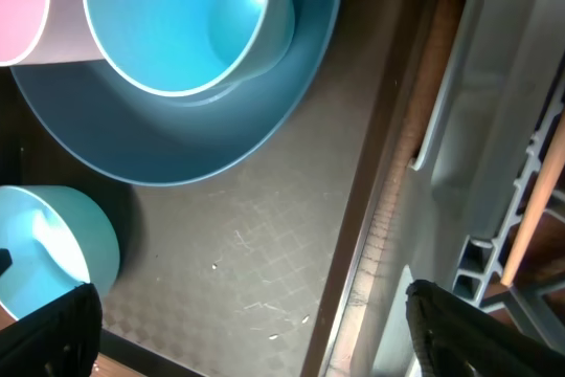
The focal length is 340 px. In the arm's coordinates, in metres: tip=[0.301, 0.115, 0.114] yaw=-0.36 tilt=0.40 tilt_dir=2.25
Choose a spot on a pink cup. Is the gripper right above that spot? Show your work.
Pink cup: at (14, 31)
Going straight down, the gripper lands at: (316, 200)
Offset right in the image ~ -0.137 m
Offset up in the image ~ 0.091 m
Image right, in the arm's axes = (cos(yaw), sin(yaw)) = (cos(-0.36), sin(-0.36)) = (0.936, -0.352)
Image up, in the arm's axes = (-sin(yaw), cos(yaw)) = (0.352, 0.936)
Move = offset right * image right + offset up * image up = -0.137 * (0.936, -0.352) + 0.091 * (0.352, 0.936) = (-0.096, 0.133) m
New position = tip + move = (0.301, 0.115) + (-0.096, 0.133) = (0.205, 0.248) m
Length of the move = sqrt((-0.096)**2 + 0.133**2) = 0.164 m
Lined up (within 0.02 m)? 0.164 >= 0.02, so no
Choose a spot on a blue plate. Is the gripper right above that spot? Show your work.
Blue plate: at (156, 140)
Going straight down, the gripper lands at: (316, 200)
Offset right in the image ~ -0.101 m
Offset up in the image ~ 0.033 m
Image right, in the arm's axes = (cos(yaw), sin(yaw)) = (cos(-0.36), sin(-0.36)) = (0.936, -0.352)
Image up, in the arm's axes = (-sin(yaw), cos(yaw)) = (0.352, 0.936)
Move = offset right * image right + offset up * image up = -0.101 * (0.936, -0.352) + 0.033 * (0.352, 0.936) = (-0.083, 0.066) m
New position = tip + move = (0.301, 0.115) + (-0.083, 0.066) = (0.218, 0.181) m
Length of the move = sqrt((-0.083)**2 + 0.066**2) = 0.106 m
Lined up (within 0.02 m)? 0.106 >= 0.02, so no
